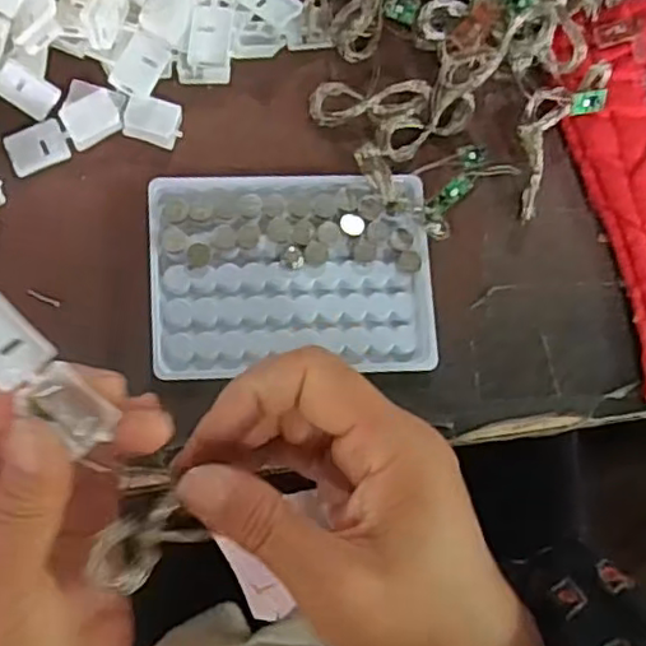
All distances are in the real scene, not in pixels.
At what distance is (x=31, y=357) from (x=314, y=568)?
107mm

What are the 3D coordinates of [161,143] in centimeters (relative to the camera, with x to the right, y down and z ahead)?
(-7.8, -8.6, 35.5)

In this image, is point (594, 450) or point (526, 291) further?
point (594, 450)

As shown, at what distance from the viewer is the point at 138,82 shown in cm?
34.0

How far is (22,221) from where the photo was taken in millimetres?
338

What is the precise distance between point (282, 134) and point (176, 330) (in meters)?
0.110

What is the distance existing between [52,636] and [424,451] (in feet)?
0.418

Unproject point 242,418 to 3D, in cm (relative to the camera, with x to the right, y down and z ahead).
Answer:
(-2.6, 3.1, 24.1)

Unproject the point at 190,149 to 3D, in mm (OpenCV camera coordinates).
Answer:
(-64, -83, 360)

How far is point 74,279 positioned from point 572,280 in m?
0.239

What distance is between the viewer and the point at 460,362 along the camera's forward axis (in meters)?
0.362

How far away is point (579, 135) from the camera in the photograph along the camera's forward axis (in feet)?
1.285

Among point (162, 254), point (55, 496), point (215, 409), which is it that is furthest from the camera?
point (162, 254)

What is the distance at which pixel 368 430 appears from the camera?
230mm

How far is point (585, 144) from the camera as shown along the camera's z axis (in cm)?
39.1

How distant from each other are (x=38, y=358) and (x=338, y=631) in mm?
121

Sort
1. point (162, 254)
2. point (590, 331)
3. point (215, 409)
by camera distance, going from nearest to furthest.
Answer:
point (215, 409) → point (162, 254) → point (590, 331)

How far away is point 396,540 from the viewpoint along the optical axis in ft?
0.729

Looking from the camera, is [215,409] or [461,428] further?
[461,428]

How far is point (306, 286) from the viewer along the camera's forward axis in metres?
0.353

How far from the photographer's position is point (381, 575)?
21.9 cm

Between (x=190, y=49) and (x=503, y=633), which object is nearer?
(x=503, y=633)

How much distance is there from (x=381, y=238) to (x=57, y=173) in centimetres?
15.6
